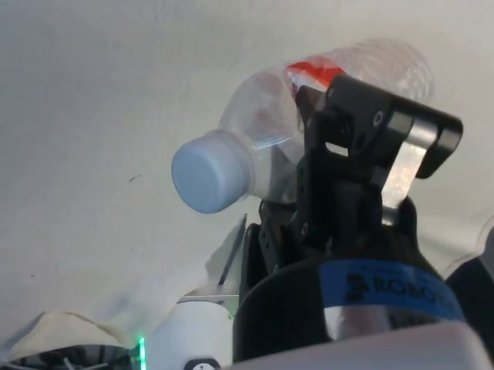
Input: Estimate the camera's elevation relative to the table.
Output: It's 15.6 inches up.
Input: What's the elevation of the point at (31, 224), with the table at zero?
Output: It's 0.0 inches up.
